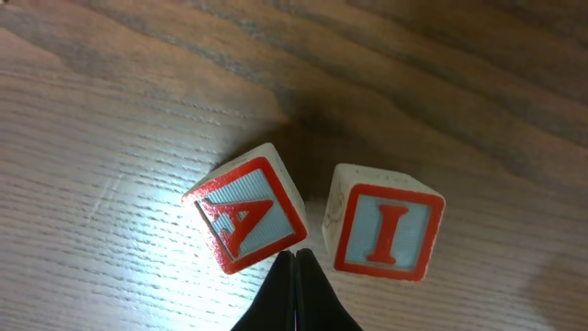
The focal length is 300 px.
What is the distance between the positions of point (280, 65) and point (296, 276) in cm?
7.3

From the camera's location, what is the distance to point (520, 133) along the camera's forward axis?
0.115 metres

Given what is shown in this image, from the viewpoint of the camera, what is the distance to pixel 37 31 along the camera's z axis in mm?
105

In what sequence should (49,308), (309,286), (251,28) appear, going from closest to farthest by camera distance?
(309,286) → (251,28) → (49,308)

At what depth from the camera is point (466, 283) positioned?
0.418ft

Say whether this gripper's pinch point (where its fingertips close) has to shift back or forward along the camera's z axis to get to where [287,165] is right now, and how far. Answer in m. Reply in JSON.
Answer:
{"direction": "forward", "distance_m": 0.022}

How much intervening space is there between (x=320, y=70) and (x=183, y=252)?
0.299ft

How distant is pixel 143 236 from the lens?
122mm

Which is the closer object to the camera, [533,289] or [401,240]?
[401,240]

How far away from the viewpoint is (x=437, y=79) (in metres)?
0.111

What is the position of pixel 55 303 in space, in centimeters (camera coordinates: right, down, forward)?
(-10.2, 6.0, 12.7)

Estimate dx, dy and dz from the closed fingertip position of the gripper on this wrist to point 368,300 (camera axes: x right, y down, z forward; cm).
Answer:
(3.4, 2.4, 3.4)

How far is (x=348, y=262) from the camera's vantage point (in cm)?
9.1

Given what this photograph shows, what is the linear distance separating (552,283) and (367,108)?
0.112 m

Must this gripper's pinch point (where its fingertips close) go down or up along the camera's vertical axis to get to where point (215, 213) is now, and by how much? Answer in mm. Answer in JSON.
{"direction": "up", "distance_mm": 20}

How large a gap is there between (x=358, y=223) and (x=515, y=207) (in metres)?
0.079

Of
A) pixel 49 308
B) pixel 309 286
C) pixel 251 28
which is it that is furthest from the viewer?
pixel 49 308

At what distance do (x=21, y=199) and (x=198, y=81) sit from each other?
0.086 m

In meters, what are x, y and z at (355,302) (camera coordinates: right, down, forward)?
(0.028, 0.060, 0.128)

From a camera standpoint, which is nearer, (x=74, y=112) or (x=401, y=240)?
(x=401, y=240)

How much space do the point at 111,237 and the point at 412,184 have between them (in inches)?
4.65

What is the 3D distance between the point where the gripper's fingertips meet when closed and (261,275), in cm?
3.6

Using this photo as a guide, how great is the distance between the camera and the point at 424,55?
0.109m

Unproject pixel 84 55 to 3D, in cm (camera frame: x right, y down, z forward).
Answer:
(-7.5, -3.9, 10.7)

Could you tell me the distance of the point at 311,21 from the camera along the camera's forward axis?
106mm

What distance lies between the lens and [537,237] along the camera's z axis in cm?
12.4

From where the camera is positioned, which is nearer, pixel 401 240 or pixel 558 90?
pixel 401 240
